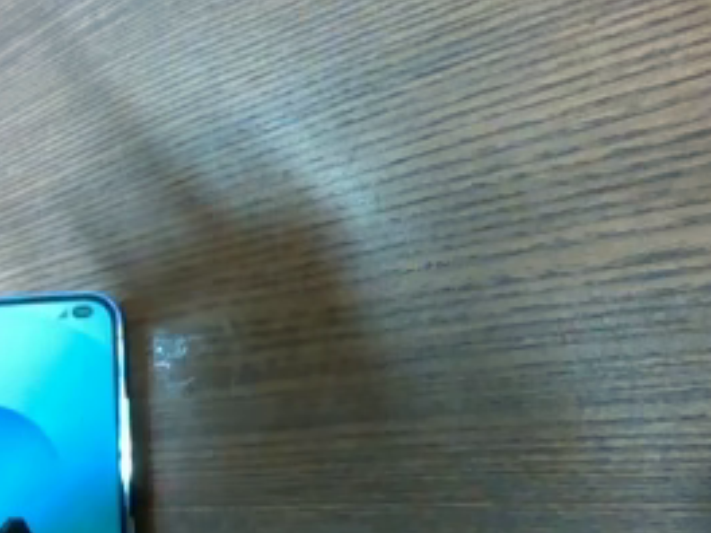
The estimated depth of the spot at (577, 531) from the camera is 15 cm.
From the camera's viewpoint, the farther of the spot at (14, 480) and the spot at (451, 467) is the spot at (14, 480).
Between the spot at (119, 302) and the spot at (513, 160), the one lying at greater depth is the spot at (119, 302).
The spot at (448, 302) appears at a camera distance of 17 cm.
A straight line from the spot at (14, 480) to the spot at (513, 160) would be 14 cm long.
